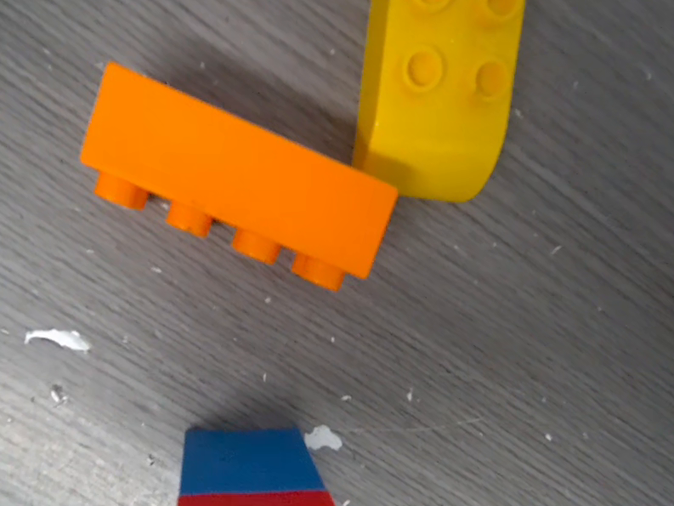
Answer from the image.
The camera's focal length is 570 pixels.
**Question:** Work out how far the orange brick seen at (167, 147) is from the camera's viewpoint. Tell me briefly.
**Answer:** The camera is separated from the orange brick seen at (167, 147) by 11 centimeters.

